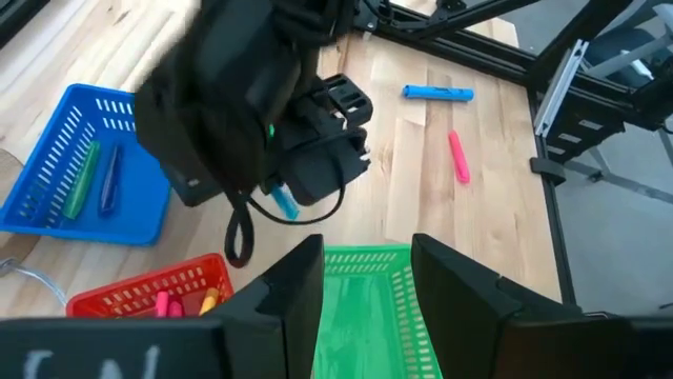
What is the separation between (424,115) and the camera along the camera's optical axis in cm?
51.6

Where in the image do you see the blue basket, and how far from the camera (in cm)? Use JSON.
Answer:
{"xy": [73, 173], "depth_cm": 33.5}

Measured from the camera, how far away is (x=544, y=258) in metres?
0.451

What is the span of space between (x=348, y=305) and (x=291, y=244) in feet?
0.289

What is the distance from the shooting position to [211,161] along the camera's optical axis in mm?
163

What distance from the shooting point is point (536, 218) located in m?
0.481

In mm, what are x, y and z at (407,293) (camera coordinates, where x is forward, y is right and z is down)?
(347, 69, 103)

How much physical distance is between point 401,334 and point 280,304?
0.319 m

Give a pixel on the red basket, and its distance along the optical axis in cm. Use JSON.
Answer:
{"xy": [158, 297], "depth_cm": 29.0}

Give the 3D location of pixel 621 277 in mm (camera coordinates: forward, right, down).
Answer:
(1614, 1356, 407)

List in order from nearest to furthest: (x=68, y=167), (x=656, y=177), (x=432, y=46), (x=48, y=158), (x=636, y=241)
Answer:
1. (x=48, y=158)
2. (x=68, y=167)
3. (x=432, y=46)
4. (x=636, y=241)
5. (x=656, y=177)

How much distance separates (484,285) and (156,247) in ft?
1.112

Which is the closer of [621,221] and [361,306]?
[361,306]

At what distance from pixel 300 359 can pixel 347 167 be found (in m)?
0.177

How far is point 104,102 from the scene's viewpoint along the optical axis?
1.131 feet

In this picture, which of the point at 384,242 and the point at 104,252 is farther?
the point at 384,242

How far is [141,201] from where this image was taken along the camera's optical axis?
34.8 centimetres

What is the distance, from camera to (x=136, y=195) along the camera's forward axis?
35.0 centimetres

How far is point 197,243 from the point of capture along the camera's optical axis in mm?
345
